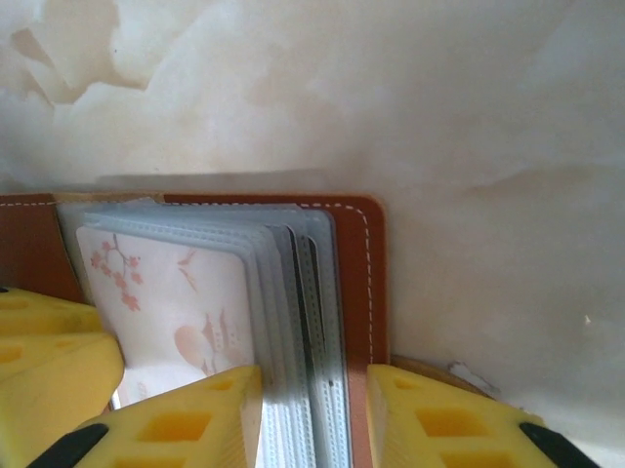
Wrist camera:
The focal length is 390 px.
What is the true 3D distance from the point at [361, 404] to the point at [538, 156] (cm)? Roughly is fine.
approx. 7 cm
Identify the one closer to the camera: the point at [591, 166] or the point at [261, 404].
the point at [591, 166]
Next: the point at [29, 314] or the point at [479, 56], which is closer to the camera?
the point at [479, 56]
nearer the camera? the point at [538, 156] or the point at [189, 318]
the point at [538, 156]
